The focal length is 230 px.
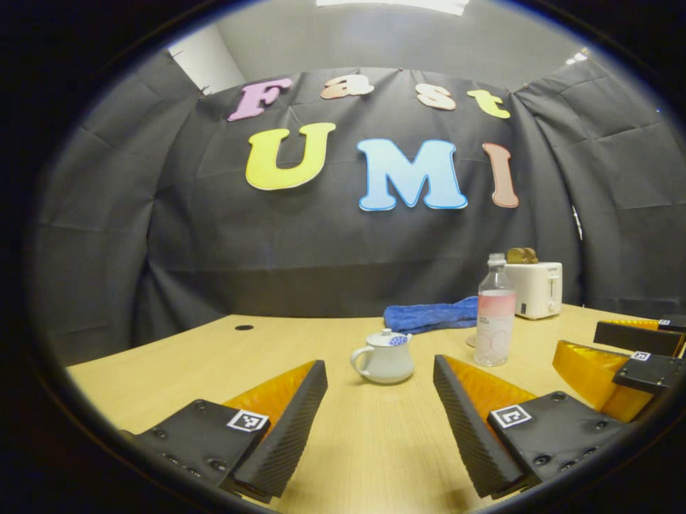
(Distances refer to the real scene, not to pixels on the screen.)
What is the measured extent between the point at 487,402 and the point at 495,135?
1.136 metres

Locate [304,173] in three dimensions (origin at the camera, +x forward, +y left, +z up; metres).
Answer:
(0.781, 0.150, 0.344)

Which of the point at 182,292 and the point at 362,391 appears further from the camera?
the point at 182,292

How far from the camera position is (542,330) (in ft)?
1.194

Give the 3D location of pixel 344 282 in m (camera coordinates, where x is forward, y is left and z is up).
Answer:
(0.742, -0.005, -0.094)

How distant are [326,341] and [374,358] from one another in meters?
0.230

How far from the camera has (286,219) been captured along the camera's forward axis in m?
0.779

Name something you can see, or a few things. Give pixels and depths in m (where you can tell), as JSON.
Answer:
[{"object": "white toaster", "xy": [537, 288], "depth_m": 0.445}, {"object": "folded blue towel", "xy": [429, 315], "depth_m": 0.541}, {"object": "blue-patterned lid", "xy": [390, 338], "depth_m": 0.321}, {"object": "uncapped clear water bottle", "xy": [493, 321]}]

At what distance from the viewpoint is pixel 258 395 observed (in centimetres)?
9.0

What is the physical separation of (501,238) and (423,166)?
41.8 cm

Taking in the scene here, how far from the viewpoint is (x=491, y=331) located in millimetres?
291

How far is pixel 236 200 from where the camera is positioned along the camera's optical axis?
0.803m

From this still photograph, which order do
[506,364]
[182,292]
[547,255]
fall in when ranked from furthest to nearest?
1. [182,292]
2. [547,255]
3. [506,364]

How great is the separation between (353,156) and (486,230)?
0.580 m

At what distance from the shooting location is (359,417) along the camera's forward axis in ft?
0.715

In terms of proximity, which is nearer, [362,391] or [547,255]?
[362,391]

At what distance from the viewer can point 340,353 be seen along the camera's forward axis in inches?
17.26

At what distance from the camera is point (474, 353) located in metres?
0.352
